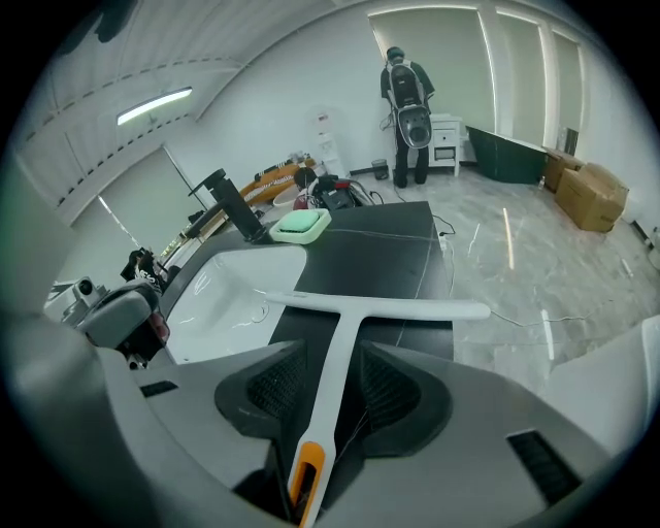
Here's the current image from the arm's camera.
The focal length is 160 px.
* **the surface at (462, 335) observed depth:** 0.70 m
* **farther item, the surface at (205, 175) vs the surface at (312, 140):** the surface at (205, 175)
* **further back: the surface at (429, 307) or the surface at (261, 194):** the surface at (261, 194)
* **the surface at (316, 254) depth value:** 0.25 m
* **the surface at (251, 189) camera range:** 3.16 m
